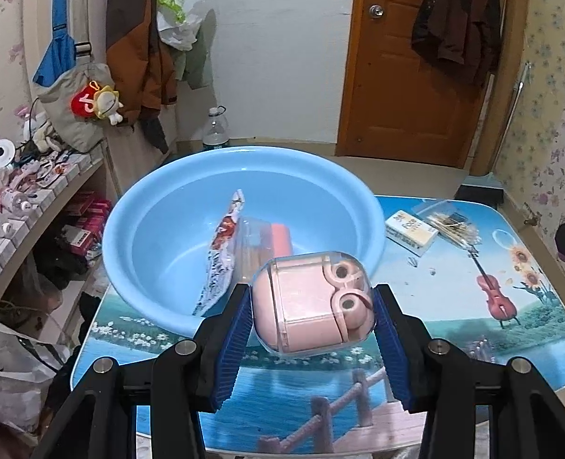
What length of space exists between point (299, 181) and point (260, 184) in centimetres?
4.9

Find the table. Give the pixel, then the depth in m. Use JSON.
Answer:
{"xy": [527, 350], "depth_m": 0.219}

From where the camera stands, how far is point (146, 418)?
0.622 ft

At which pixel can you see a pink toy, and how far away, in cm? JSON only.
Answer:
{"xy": [313, 305], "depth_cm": 10.1}

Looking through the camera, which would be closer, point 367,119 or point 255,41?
point 255,41

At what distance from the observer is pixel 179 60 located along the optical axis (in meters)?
1.051

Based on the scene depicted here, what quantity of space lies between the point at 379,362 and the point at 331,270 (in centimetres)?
17.9

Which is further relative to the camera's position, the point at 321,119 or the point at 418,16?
the point at 321,119

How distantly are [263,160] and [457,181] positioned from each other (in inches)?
64.34

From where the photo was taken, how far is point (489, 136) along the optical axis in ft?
4.428

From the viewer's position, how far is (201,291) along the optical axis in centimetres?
29.5

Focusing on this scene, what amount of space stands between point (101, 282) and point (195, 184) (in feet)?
2.727

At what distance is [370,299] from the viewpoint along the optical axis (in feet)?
0.340

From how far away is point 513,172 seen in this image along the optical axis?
4.081ft

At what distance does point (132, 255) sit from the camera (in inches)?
9.47

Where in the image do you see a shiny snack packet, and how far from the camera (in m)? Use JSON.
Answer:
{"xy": [221, 255], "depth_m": 0.269}

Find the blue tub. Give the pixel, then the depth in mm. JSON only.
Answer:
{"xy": [133, 226], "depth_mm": 264}

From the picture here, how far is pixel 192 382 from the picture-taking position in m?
0.071

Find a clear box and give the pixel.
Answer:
[254,243]

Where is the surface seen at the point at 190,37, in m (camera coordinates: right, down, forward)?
(-0.391, -0.763, 0.953)

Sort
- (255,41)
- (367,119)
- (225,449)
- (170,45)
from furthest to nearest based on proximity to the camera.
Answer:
1. (367,119)
2. (255,41)
3. (170,45)
4. (225,449)

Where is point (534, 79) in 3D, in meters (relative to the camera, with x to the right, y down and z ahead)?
(1.304, -0.784, 0.949)
